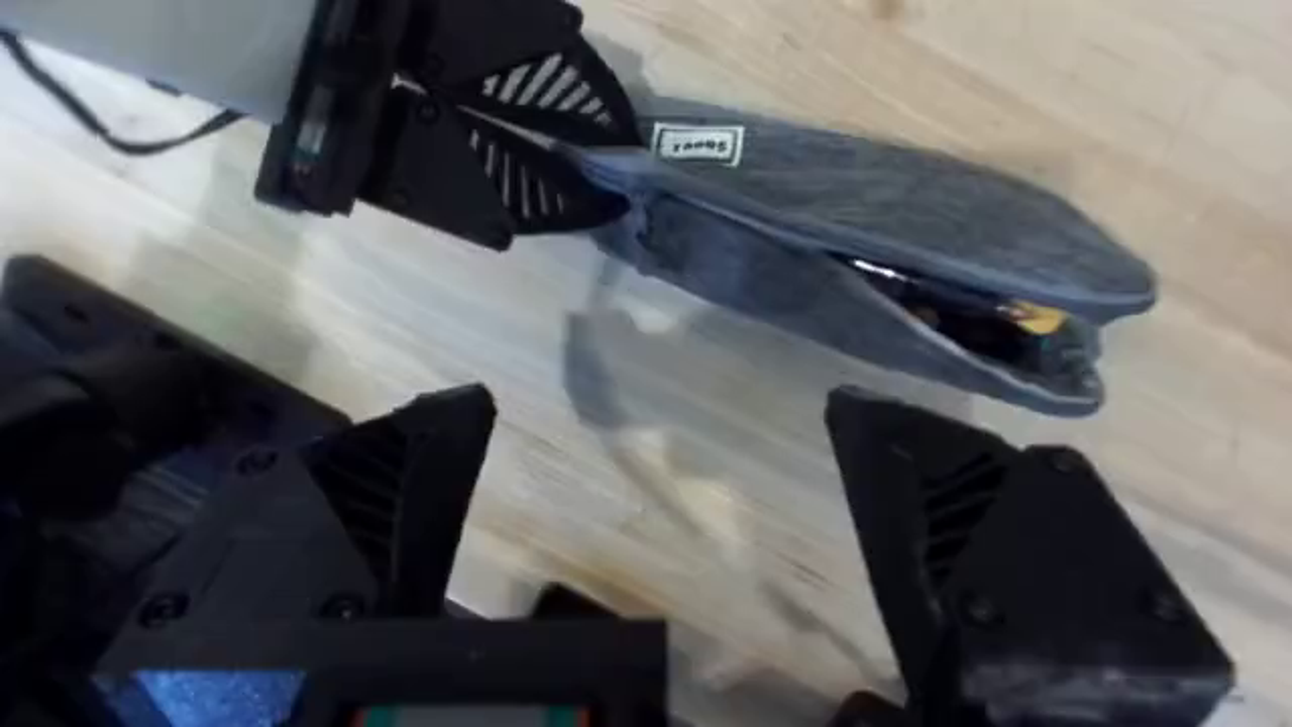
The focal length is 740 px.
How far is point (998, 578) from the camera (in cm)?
11.2
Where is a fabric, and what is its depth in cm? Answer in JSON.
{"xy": [733, 231], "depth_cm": 25.9}
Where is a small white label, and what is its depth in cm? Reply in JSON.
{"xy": [679, 140], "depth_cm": 30.1}
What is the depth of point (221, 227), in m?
0.379
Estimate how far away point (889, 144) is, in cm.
29.7
